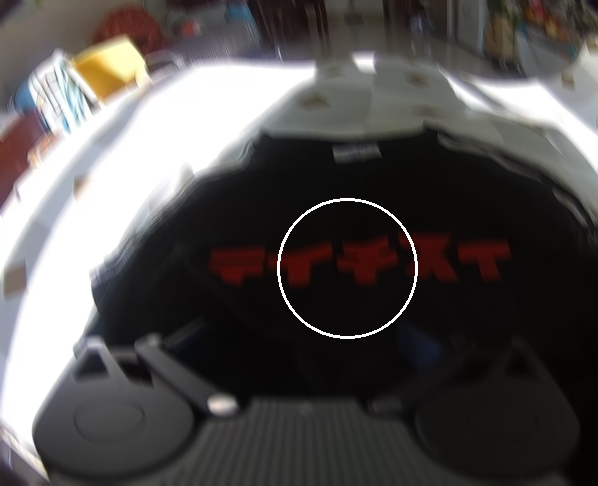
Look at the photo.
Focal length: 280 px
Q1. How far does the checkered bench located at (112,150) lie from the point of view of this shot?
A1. about 37 centimetres

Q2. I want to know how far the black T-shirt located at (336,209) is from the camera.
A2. about 20 centimetres

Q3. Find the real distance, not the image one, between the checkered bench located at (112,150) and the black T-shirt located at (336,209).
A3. about 42 centimetres

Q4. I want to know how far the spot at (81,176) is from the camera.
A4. about 32 centimetres

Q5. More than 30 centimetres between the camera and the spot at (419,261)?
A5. nope

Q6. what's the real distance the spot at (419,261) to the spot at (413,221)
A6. about 3 centimetres

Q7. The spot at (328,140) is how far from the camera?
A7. about 24 centimetres

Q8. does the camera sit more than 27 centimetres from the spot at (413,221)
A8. nope

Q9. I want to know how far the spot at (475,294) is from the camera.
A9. about 15 centimetres

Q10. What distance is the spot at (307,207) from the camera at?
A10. about 20 centimetres

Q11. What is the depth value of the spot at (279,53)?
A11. about 171 centimetres

